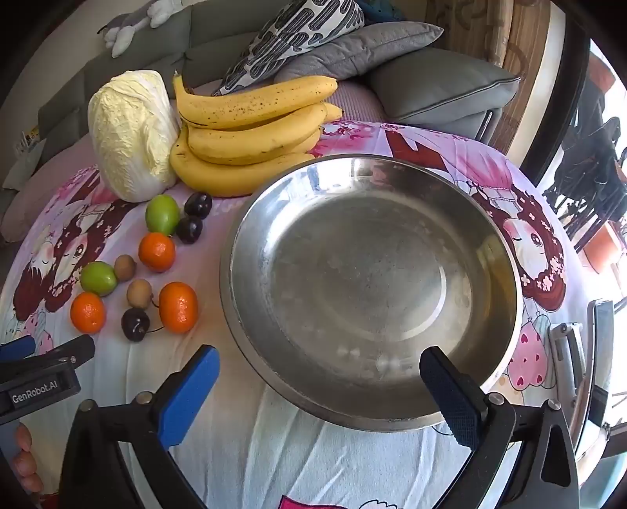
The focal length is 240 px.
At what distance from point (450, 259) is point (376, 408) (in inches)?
5.79

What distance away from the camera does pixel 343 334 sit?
6.51 inches

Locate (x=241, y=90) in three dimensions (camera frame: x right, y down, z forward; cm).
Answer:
(-18.7, -45.4, 43.5)

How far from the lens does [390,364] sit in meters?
0.154

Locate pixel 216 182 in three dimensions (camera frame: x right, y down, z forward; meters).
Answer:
(-0.108, -0.100, 0.227)

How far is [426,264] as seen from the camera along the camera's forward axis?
195 mm

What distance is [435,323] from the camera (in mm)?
168

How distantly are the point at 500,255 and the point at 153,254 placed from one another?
0.994ft

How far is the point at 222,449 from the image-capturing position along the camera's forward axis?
0.117 metres

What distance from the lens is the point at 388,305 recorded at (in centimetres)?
17.6

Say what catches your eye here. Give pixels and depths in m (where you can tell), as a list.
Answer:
- napa cabbage [131,133]
- empty steel bowl [376,407]: 0.122 m

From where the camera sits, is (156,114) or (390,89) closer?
(156,114)

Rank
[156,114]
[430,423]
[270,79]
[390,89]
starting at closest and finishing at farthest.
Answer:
[430,423] < [156,114] < [390,89] < [270,79]

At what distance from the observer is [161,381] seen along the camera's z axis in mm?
140

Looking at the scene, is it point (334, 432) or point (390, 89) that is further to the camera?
point (390, 89)

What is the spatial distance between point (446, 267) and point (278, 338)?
154 mm

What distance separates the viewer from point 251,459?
0.116m

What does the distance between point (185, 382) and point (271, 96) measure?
25.4 cm
